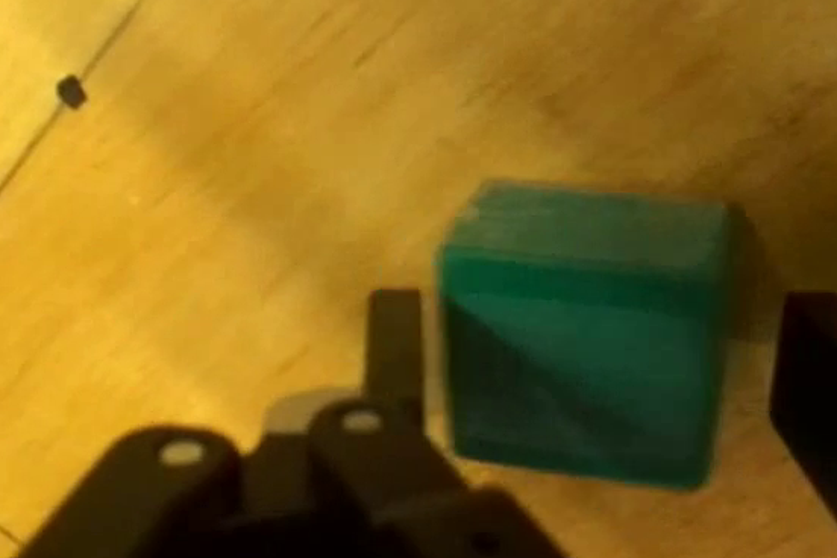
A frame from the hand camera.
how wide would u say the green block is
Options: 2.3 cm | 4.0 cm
4.0 cm
